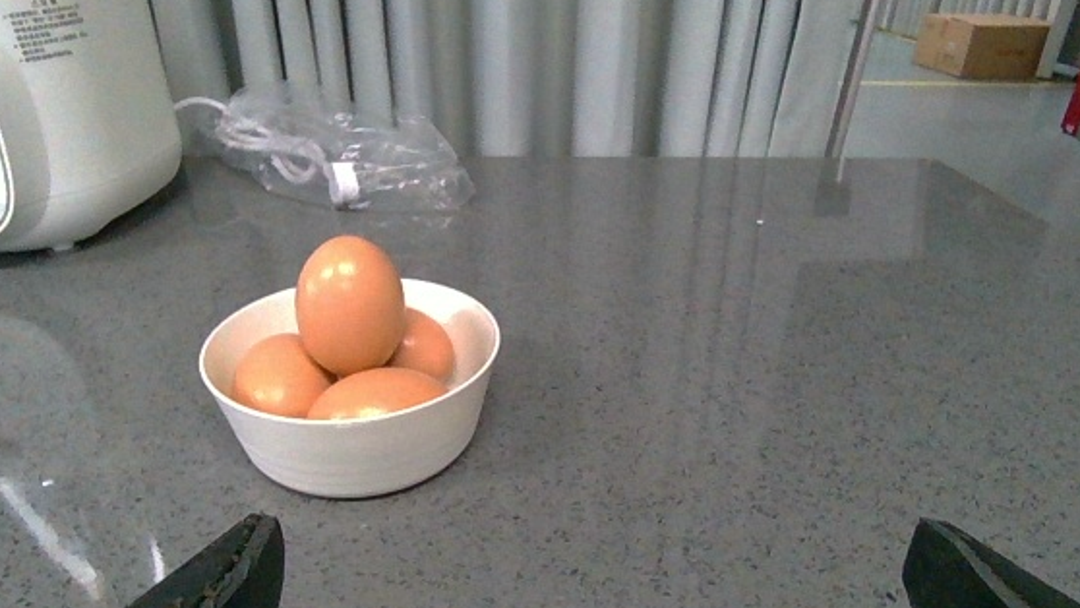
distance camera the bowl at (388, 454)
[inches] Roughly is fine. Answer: 11 inches.
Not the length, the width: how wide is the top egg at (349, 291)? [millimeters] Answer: Looks like 40 millimeters.
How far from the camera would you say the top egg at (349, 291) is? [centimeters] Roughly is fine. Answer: The top egg at (349, 291) sits about 29 centimeters away.
